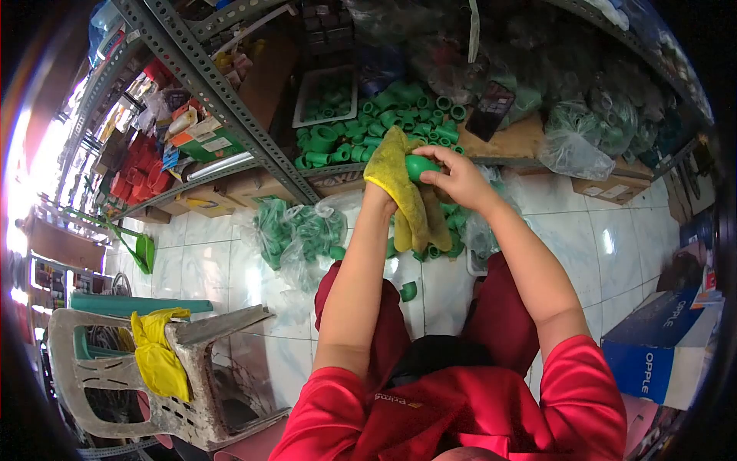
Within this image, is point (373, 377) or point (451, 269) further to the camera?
point (451, 269)

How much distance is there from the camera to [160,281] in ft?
3.261

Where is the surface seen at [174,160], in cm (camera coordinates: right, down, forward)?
(-62.8, -24.0, 52.4)

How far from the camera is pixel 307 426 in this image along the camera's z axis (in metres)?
0.178

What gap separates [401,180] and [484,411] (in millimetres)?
319

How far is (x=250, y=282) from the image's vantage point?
0.910m

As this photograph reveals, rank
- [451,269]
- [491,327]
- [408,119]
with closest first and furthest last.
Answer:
[491,327] → [408,119] → [451,269]

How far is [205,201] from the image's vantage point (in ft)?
2.643

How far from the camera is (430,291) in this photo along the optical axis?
78.2 centimetres

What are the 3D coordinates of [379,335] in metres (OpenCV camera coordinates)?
(0.013, 0.178, 0.400)

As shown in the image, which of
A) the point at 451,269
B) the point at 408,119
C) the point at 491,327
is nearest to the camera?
the point at 491,327

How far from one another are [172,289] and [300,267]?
2.953 feet

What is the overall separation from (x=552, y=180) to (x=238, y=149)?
123.5 centimetres

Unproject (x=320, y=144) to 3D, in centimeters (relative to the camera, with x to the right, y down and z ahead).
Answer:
(-14.0, -24.8, 59.4)

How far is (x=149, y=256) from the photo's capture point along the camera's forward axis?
0.992 metres

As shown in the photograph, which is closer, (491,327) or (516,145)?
(491,327)

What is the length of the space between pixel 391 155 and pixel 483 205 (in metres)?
0.153

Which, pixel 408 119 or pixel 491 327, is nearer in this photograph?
pixel 491 327

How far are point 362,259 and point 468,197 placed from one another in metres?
0.174

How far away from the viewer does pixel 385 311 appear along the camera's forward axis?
42.8 cm

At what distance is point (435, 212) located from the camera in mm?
487

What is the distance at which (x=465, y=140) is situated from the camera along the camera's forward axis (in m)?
0.591

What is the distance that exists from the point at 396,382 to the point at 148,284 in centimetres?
160.9
